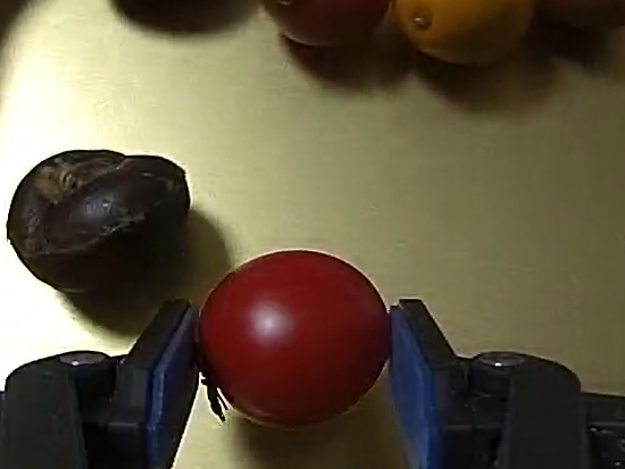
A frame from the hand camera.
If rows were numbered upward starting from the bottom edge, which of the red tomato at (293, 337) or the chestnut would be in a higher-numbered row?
the chestnut
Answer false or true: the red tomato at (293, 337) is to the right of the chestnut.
true
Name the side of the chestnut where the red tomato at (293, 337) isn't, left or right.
left
